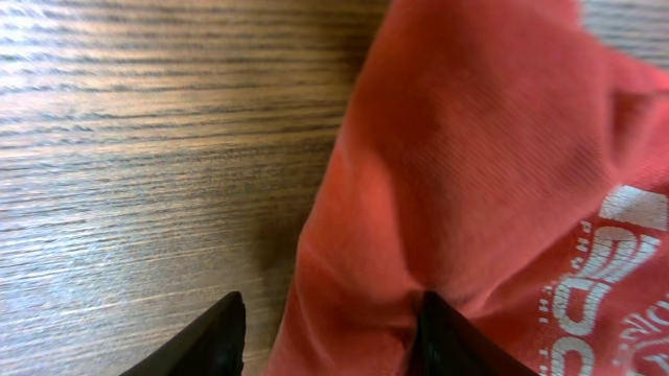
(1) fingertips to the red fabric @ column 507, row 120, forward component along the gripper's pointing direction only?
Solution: 1.4 cm
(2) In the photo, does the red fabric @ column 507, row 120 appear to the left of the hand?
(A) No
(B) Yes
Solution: (A)
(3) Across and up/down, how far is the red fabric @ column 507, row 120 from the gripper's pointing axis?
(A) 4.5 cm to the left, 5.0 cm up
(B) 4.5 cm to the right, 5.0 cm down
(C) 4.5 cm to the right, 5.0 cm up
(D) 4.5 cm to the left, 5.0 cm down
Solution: (C)
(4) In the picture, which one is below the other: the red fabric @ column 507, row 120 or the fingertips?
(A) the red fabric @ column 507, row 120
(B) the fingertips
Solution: (B)
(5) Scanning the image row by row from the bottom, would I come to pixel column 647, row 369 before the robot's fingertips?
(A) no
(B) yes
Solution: (B)
